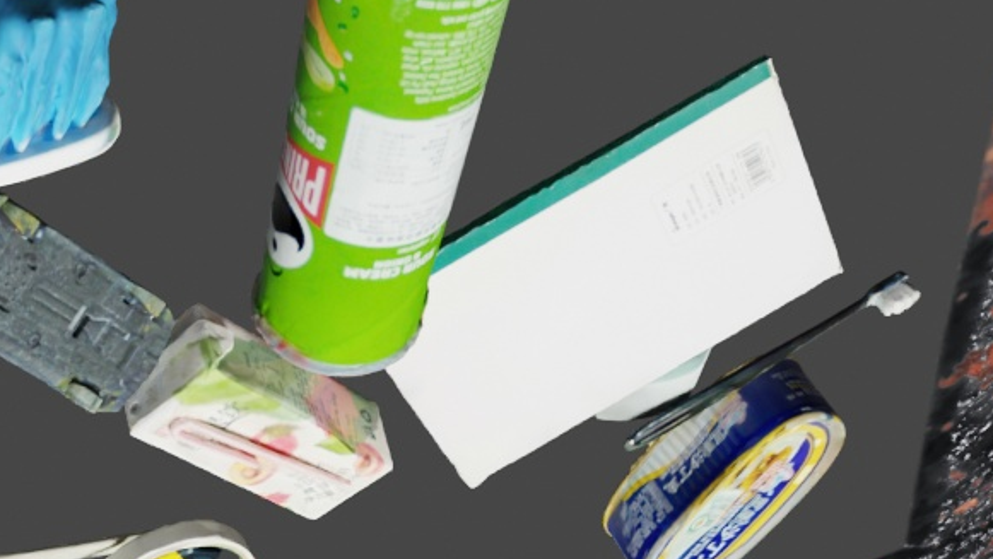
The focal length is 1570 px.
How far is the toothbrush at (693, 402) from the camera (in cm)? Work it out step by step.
Edges: (625, 445), (913, 285)
Actual span across the line of sight ~ 17.1 cm
Apparent span = sqrt((913 - 625)**2 + (445 - 285)**2) = 329 px
Depth = focal length * actual span / apparent span = 1570 * 17.1 / 329 = 81.6 cm
